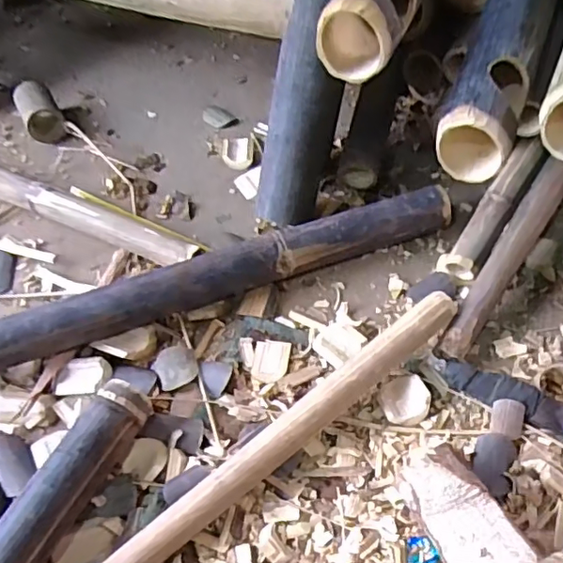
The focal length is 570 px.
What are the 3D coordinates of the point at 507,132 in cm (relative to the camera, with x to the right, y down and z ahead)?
(19.8, -12.6, 50.1)

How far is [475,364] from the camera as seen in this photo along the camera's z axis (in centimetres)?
61.4

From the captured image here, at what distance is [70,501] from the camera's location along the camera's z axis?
0.54 metres

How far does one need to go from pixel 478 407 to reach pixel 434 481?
137mm

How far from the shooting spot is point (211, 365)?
650 millimetres

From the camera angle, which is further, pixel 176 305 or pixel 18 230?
pixel 18 230

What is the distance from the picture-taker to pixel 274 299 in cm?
69.8

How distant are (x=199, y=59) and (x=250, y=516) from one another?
74.7 cm

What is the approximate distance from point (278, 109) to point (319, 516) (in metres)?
0.45

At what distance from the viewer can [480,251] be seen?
647 millimetres

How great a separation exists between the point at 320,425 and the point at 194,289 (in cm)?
21.3

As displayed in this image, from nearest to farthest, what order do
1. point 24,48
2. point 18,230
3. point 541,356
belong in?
point 541,356 < point 18,230 < point 24,48

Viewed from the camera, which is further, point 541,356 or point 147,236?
point 147,236

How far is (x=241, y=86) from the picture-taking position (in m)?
0.96

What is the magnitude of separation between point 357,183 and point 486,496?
1.417 ft

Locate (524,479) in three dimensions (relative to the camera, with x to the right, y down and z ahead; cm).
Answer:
(24.3, 19.7, 51.6)

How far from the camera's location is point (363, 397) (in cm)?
60.6

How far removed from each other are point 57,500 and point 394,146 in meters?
0.63

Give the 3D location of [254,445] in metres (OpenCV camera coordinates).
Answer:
(-0.026, 0.164, 0.548)

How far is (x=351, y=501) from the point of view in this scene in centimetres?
53.6

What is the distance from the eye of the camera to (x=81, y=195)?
2.739 feet

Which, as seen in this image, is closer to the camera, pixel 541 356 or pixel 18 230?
pixel 541 356

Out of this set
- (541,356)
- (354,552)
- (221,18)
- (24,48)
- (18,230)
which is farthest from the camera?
(24,48)
